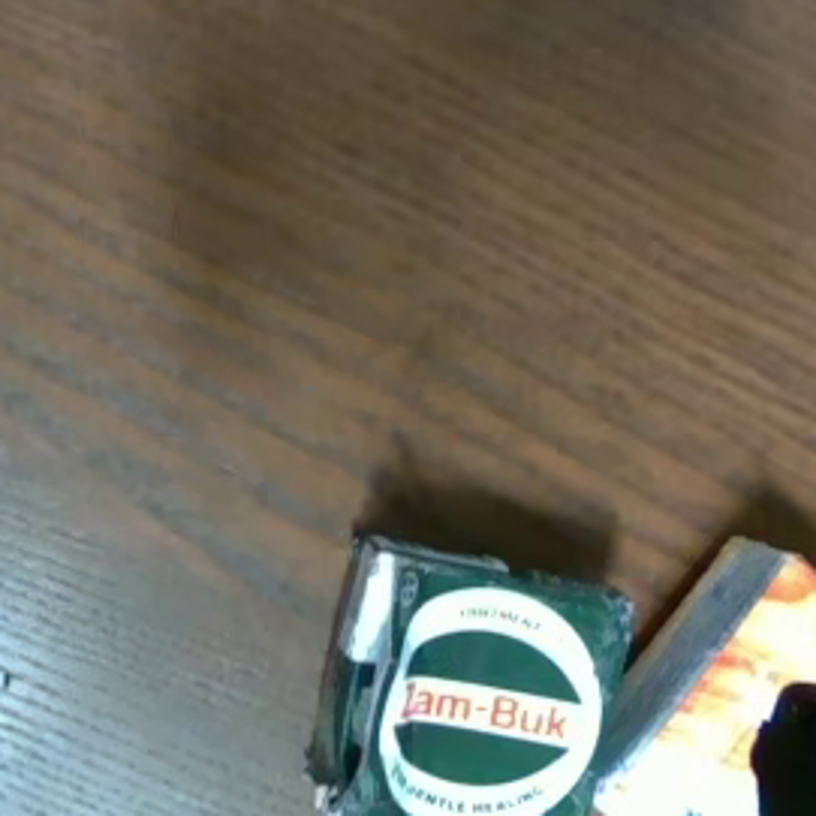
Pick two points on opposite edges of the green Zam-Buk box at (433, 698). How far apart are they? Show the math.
True span ≈ 6.2 cm
Endpoints: (327, 676), (601, 733)
Span in the image = √((601 - 327)² + (733 - 676)²) = 280 px
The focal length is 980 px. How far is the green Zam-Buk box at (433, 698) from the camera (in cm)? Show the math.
Depth = focal length · true span / span in the image = 980 · 6.2 / 280 = 21.7 cm
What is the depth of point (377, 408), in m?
0.24
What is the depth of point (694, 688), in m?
0.22
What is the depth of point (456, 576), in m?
0.22
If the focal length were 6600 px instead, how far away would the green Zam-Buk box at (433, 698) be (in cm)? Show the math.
Depth = focal length · true span / span in the image = 6600 · 6.2 / 280 = 146.1 cm
